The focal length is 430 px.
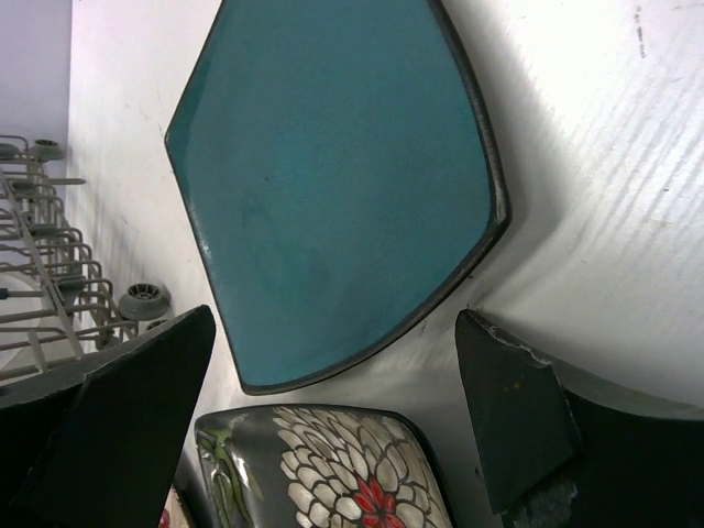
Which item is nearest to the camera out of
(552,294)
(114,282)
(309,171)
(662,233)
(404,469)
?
(662,233)

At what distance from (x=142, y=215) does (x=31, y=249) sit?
3.42 inches

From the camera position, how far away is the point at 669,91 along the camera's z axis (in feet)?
0.338

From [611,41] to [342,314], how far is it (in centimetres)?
12.3

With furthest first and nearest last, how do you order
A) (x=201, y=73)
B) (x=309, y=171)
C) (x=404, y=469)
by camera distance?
1. (x=201, y=73)
2. (x=309, y=171)
3. (x=404, y=469)

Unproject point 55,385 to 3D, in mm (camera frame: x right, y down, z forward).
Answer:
(-55, 21, 79)

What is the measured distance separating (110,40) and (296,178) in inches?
13.25

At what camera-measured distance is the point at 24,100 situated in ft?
1.665

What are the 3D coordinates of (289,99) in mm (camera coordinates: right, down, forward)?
(-28, -76, 190)

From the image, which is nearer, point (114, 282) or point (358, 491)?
point (358, 491)

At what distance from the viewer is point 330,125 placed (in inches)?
6.82

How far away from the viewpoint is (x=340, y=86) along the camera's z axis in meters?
0.165

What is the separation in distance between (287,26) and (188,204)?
4.77 inches

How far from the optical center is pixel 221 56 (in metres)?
0.218

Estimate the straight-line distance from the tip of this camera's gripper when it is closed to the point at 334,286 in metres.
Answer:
0.031

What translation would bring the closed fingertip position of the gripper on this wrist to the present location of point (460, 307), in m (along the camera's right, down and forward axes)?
(0.044, -0.004, 0.002)

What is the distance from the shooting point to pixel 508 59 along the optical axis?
0.428ft

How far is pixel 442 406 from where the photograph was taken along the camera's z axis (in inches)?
6.33

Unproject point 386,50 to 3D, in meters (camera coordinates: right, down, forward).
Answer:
(0.011, -0.074, 0.143)

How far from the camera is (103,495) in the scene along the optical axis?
0.084 metres

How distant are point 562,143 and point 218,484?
260 millimetres

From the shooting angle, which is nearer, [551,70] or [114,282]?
[551,70]

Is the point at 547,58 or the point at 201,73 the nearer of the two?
the point at 547,58

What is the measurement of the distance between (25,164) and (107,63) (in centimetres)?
18.2

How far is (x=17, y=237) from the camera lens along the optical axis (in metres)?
0.365

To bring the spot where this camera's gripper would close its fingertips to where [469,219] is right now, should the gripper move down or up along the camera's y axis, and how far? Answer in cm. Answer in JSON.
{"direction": "up", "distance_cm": 3.1}

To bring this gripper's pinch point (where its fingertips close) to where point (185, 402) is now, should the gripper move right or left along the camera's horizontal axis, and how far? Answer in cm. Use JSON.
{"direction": "left", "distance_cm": 4.2}
